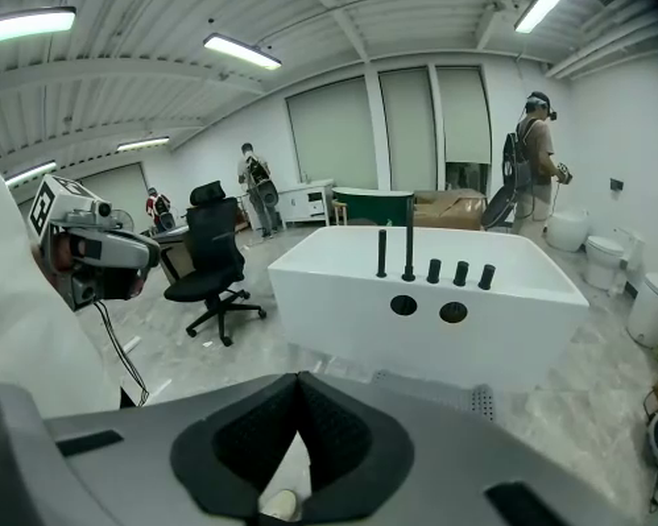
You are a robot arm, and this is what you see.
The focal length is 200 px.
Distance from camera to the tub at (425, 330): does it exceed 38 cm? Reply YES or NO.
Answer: YES
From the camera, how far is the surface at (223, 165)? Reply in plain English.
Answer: About 404 cm.
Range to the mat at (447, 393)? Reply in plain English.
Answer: The depth is 81 cm.
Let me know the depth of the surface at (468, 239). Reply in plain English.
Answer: That's 107 cm.
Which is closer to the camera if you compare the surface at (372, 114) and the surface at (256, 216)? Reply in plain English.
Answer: The surface at (372, 114) is nearer.
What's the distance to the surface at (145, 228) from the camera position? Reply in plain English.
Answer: 389 cm or so.
